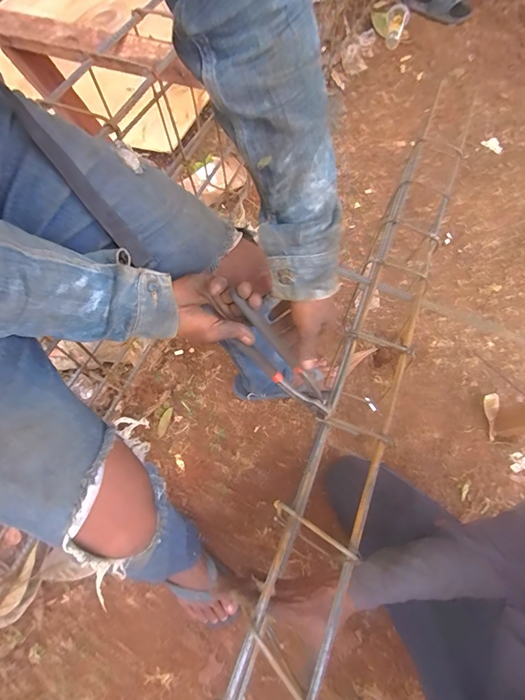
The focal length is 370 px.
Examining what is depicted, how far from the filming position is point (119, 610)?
0.70 meters

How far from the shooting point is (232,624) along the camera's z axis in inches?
27.45

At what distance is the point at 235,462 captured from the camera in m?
0.83

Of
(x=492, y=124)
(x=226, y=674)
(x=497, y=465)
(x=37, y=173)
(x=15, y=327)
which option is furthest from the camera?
(x=492, y=124)

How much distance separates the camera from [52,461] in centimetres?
32.1

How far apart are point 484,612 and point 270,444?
0.47m

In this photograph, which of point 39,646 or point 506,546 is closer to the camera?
point 506,546

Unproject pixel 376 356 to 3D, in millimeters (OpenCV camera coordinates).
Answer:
(295, 16, 957)

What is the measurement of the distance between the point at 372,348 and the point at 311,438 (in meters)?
0.29

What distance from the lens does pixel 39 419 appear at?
1.078 ft

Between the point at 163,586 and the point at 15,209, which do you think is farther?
the point at 163,586

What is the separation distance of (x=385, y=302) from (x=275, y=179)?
766 mm

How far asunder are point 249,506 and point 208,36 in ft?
2.53

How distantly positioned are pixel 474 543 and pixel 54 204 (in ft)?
2.11

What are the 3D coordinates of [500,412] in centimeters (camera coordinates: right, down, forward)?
(56.2, 14.7, 87.5)

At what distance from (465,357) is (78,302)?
0.92 metres

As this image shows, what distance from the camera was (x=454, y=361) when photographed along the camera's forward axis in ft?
3.09

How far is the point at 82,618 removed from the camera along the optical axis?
2.310ft

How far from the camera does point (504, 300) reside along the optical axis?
102.2 cm

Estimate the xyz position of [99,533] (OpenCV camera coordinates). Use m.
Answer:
(-0.151, 0.170, 0.345)

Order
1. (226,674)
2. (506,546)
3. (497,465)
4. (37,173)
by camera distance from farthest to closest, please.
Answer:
(497,465), (226,674), (506,546), (37,173)

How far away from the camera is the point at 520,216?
1.13 metres

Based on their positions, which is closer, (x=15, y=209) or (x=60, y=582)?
(x=15, y=209)
